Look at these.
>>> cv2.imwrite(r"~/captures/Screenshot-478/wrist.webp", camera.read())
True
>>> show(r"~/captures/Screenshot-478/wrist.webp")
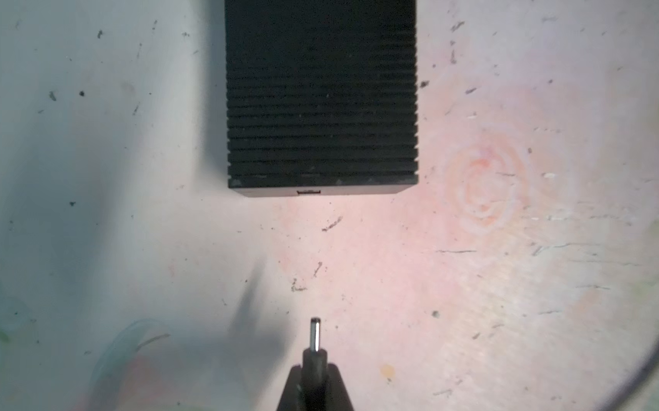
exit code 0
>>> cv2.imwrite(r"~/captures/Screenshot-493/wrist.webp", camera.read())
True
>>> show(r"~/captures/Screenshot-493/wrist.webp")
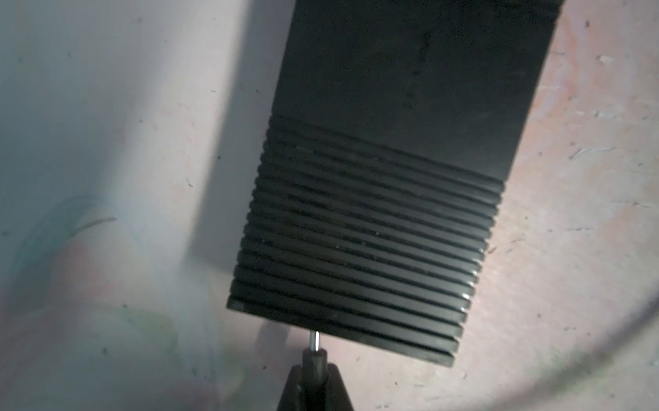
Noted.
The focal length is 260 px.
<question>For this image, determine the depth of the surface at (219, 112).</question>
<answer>Maybe 0.092 meters.</answer>
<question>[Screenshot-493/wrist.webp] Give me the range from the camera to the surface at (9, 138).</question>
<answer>Roughly 0.087 meters from the viewpoint.</answer>
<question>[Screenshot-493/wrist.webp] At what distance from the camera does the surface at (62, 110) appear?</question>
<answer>The surface at (62, 110) sits about 0.088 meters away.</answer>
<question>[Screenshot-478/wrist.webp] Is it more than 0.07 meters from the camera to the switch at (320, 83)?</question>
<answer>yes</answer>
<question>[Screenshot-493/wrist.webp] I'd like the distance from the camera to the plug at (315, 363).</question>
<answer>That's 0.076 meters.</answer>
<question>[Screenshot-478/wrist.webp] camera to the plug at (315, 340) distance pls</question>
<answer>Somewhere near 0.084 meters.</answer>
